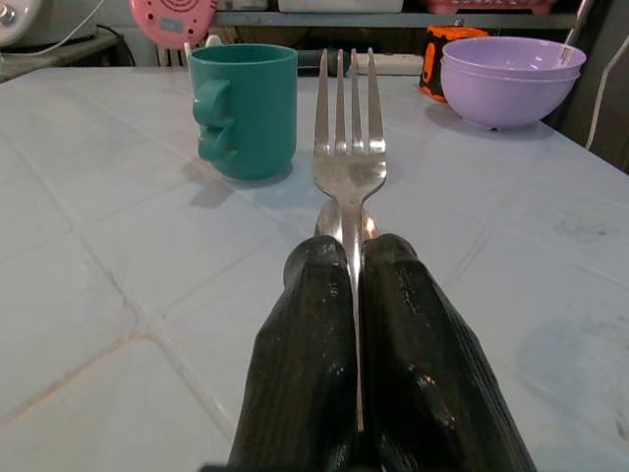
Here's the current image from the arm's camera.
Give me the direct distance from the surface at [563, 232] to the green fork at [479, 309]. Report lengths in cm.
not visible
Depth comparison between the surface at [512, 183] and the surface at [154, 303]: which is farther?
the surface at [512, 183]
